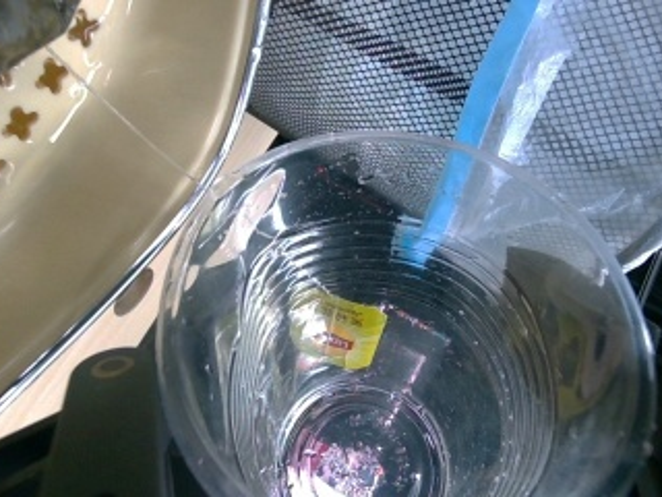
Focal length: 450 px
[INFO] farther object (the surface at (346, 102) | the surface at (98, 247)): surface at (346, 102)
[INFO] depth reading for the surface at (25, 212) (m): 0.094
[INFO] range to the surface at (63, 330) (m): 0.090
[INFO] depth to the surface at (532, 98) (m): 0.176
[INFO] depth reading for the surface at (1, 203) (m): 0.091
